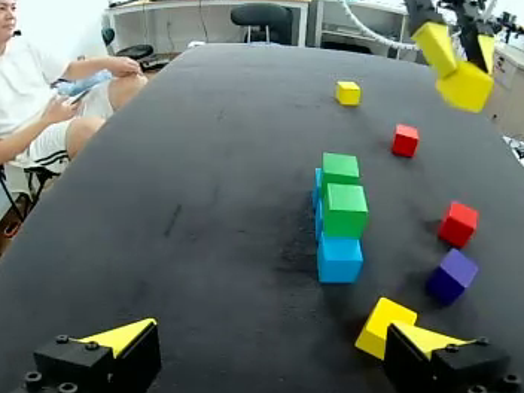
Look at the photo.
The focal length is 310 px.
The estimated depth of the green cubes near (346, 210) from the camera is 0.224 metres.
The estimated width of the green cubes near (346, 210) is 0.032 metres.
